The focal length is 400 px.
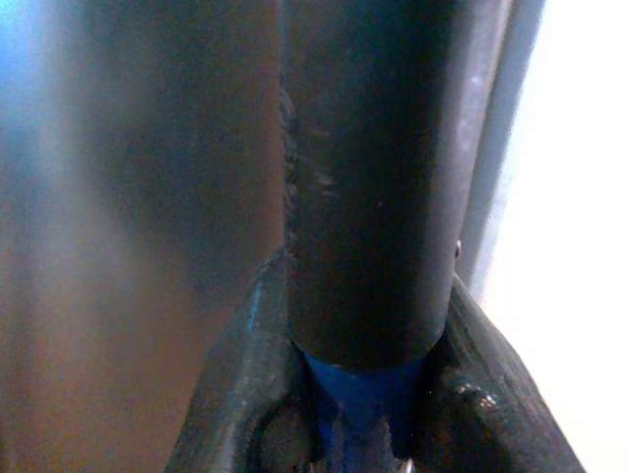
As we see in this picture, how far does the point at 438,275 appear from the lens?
5.7 cm

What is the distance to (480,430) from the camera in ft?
0.185

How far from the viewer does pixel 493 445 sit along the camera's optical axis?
0.055 meters

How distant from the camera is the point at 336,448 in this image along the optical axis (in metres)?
0.065

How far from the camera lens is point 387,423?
6.4 centimetres

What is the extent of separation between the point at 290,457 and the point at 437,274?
1.38 inches

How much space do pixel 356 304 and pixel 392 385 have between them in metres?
0.016

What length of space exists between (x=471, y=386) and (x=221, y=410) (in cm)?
3.6

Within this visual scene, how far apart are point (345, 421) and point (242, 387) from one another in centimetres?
1.8

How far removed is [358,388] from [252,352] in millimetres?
17

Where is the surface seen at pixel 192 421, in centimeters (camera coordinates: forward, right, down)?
(5.6, -1.7, 2.7)

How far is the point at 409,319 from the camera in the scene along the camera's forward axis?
0.057 meters

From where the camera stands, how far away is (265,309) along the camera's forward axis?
0.210 ft

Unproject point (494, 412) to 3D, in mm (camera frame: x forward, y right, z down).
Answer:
(56, 25, 25)

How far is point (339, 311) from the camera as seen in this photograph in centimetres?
5.6

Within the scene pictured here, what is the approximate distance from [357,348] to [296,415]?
0.013 metres

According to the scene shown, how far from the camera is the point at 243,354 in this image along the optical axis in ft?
0.193

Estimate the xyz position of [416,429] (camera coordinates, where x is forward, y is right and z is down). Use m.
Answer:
(0.068, 0.017, 0.034)
